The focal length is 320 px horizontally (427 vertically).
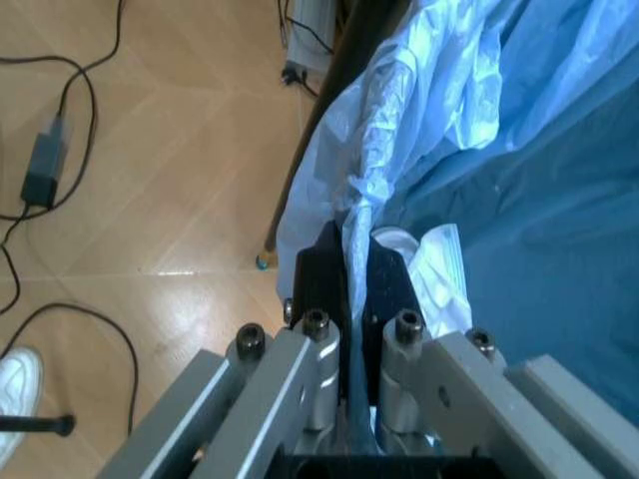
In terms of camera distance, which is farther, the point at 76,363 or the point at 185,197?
the point at 185,197

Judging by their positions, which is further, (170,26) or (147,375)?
(170,26)

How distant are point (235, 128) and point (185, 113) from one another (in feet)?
0.437

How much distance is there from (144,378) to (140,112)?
50.2 cm

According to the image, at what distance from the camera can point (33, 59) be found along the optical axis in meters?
0.786

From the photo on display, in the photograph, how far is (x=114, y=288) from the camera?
2.413 feet

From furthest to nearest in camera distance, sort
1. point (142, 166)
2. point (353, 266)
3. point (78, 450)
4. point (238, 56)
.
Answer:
1. point (238, 56)
2. point (142, 166)
3. point (78, 450)
4. point (353, 266)

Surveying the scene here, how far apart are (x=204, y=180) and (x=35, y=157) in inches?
14.47

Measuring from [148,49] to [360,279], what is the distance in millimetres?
985

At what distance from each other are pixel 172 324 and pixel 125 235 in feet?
0.651

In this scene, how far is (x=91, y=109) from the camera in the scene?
79.7 cm

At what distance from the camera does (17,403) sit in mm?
613

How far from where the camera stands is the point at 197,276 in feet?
2.595

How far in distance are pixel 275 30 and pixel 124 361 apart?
0.802m

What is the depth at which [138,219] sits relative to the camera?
2.552 feet

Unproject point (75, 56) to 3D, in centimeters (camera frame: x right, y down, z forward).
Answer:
(-62.1, -35.6, 81.2)

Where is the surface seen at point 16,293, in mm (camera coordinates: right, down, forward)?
(-650, 85, 684)

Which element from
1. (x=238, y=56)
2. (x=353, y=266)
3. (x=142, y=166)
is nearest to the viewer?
(x=353, y=266)

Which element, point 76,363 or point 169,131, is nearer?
point 76,363

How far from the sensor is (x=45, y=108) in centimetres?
77.0

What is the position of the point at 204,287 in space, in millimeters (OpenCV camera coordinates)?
(-279, 86, 791)

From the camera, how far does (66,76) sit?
797mm

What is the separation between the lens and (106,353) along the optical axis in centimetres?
70.7
